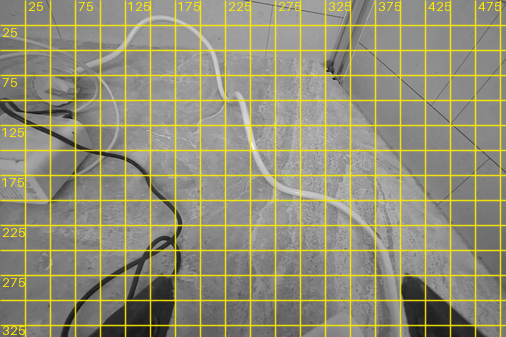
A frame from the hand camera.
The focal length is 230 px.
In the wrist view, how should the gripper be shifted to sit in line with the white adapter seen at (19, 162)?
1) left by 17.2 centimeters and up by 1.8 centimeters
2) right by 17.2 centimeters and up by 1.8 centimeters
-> 1
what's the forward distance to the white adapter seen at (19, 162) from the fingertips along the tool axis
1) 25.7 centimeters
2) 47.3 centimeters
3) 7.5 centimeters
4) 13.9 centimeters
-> 3
